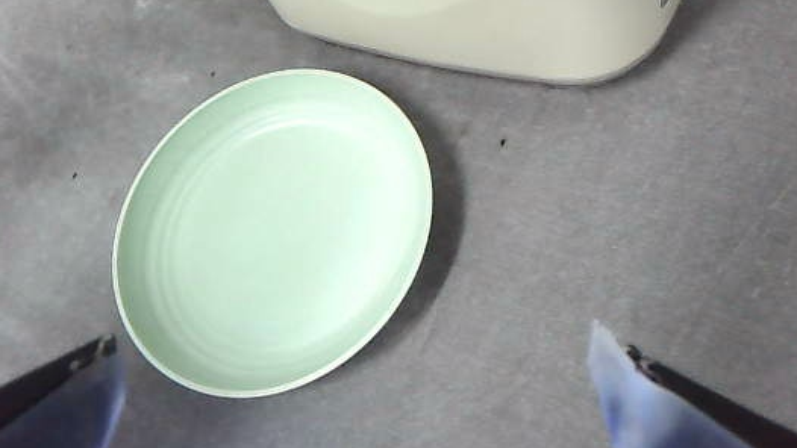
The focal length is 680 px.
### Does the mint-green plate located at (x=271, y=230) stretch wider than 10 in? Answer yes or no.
no

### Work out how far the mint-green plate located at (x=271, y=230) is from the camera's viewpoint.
409 mm

